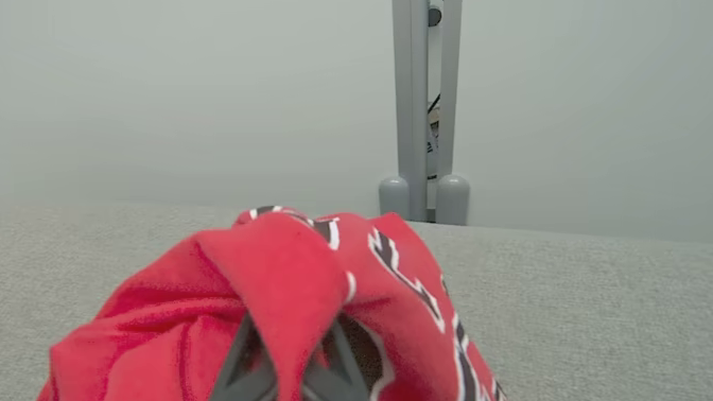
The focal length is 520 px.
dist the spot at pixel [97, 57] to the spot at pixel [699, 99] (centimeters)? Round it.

68 centimeters

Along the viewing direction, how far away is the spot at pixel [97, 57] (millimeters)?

656 millimeters

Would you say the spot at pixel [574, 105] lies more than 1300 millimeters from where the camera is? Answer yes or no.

No

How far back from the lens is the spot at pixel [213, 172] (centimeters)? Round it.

72 centimeters

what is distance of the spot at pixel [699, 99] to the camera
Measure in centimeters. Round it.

56 centimeters

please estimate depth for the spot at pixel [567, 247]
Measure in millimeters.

370 millimeters

